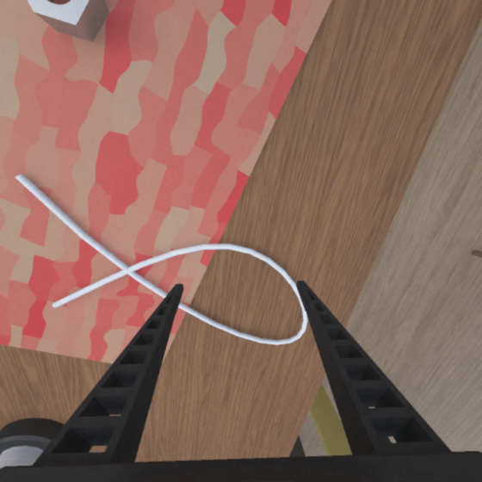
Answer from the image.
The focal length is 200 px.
Where is the surface at (3, 346) left-right relative to the gripper fingers, and how far? Round it. Answer: 27 cm to the left.
The surface at (42, 442) right of the gripper? Answer yes or no. Answer: No.
The surface at (166, 236), left or right of the fingertips, and how much? Round it. Answer: 7 cm to the left.
How much does the wrist need to advance for the fingertips to be even with the surface at (3, 346)? Round it. Answer: 5 cm.
